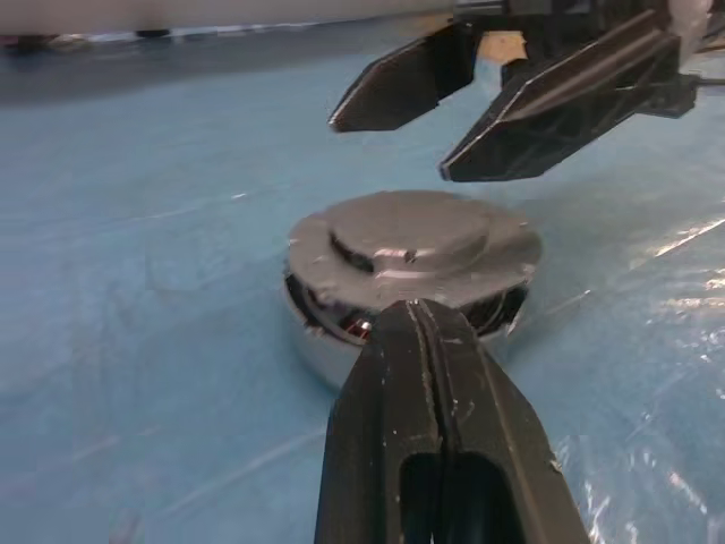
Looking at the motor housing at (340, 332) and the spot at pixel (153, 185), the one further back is the spot at pixel (153, 185).
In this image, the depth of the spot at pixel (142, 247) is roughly 23.9 cm.
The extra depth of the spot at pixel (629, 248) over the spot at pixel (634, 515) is 10.7 cm.
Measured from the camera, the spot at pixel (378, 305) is 13.3 cm away.
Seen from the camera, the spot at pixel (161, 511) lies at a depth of 13.4 cm.
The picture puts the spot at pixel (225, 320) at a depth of 19.7 cm.
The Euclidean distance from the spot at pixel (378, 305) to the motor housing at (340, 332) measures 1.7 cm.
